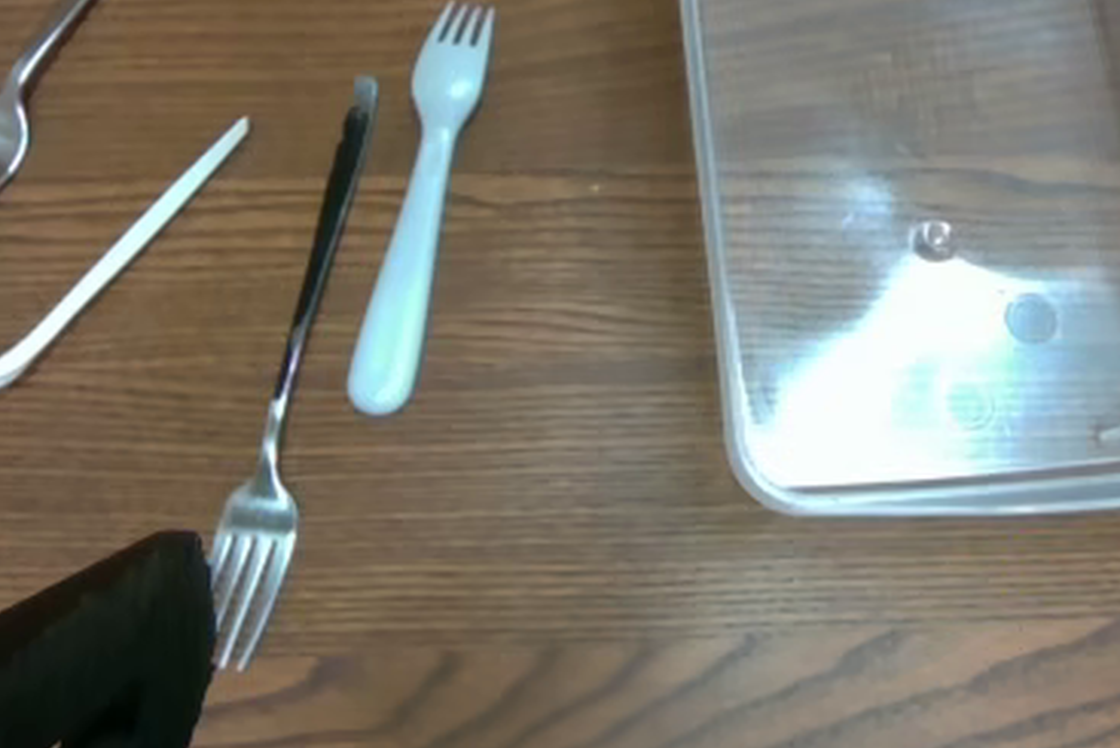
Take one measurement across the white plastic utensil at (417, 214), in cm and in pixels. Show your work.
Real span ~ 15.8 cm
Opposite edges: (373, 415), (465, 3)
Span in pixels = sqrt((465 - 373)**2 + (415 - 3)**2) = 422 px
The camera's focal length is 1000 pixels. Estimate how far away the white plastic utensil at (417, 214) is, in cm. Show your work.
Distance = focal length * real span / span in pixels = 1000 * 15.8 / 422 = 37.4 cm
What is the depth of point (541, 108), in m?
0.37
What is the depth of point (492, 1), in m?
0.38
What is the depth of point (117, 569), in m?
0.08
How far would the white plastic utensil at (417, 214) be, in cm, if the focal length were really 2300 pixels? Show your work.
Distance = focal length * real span / span in pixels = 2300 * 15.8 / 422 = 86.1 cm
